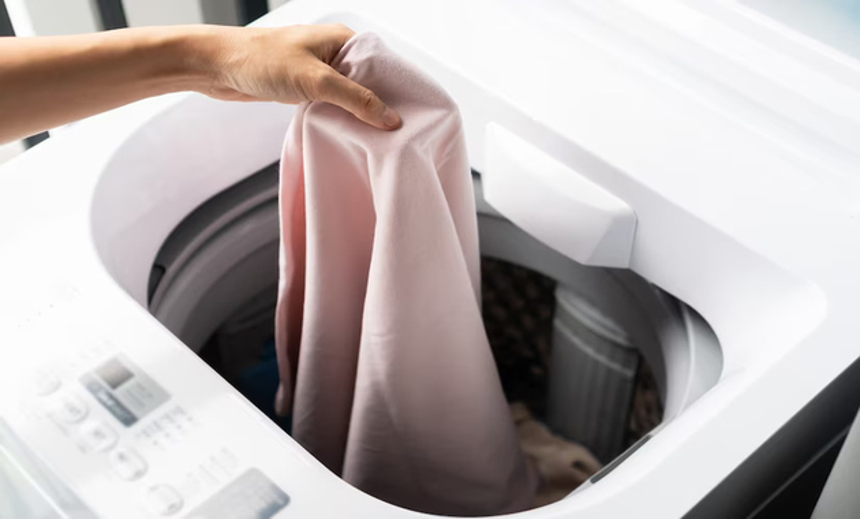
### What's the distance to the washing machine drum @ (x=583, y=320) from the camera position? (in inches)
48.6in.

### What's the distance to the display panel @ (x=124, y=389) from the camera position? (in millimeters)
956mm.

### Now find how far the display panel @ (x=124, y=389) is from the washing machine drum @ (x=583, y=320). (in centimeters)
41.5cm.

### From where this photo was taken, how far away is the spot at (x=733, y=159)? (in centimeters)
105.1cm.

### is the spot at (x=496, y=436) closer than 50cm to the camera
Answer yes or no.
No.

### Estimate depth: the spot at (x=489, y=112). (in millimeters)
1107mm.

